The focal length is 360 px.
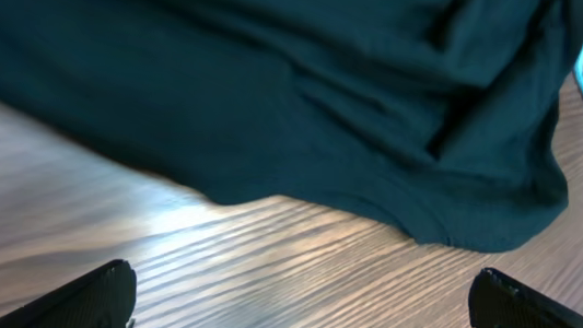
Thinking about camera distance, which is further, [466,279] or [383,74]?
[466,279]

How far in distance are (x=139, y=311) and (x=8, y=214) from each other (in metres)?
0.067

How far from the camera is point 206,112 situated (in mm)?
188

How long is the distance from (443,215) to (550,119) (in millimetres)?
161

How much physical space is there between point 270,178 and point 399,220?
98mm

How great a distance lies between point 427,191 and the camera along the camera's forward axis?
25.2 centimetres

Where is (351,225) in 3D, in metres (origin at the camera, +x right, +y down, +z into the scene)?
(0.038, 0.038, 0.221)

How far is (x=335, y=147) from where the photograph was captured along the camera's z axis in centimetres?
22.3

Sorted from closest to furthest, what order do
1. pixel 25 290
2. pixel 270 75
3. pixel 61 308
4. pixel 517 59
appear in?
pixel 61 308 → pixel 25 290 → pixel 270 75 → pixel 517 59

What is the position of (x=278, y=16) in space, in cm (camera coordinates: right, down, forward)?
(-0.7, -8.5, 20.4)

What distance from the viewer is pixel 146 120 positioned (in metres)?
0.174

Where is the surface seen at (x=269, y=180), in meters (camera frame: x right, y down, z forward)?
(-0.012, 0.009, 0.200)

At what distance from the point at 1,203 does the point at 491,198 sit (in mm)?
309

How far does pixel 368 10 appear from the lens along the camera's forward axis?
0.810ft

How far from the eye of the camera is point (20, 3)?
0.514 ft

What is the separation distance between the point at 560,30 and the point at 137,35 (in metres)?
0.341

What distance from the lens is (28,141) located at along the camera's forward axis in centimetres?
15.3

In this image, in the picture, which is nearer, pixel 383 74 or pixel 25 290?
pixel 25 290

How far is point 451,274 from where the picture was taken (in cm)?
25.6

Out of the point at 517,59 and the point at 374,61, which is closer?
the point at 374,61

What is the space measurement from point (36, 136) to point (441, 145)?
24.2 cm

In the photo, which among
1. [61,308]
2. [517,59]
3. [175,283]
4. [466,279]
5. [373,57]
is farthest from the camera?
[517,59]

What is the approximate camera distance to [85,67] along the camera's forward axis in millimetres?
165
